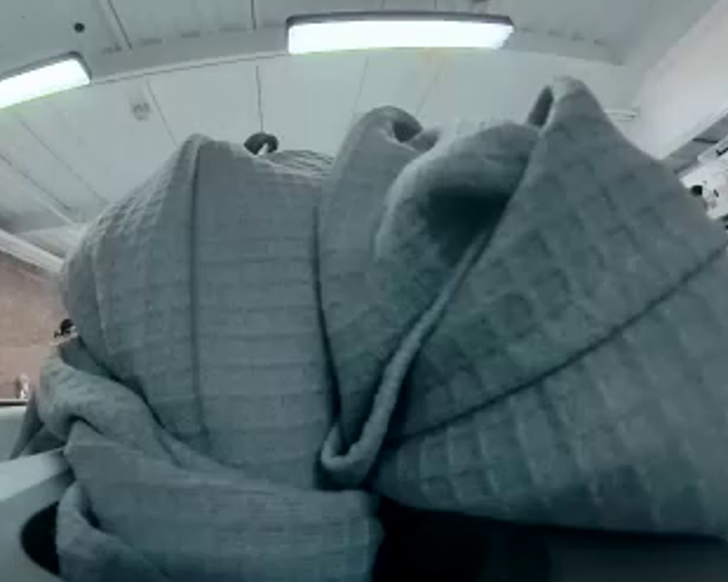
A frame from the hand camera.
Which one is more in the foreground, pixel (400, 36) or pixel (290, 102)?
pixel (400, 36)
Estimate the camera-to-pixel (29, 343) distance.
roughly 3.15 meters
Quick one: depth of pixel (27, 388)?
roughly 2.94 meters
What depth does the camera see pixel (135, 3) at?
roughly 1.22 meters
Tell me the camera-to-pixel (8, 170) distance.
roughly 1.99 meters
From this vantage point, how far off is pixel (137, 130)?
roughly 2.18 meters
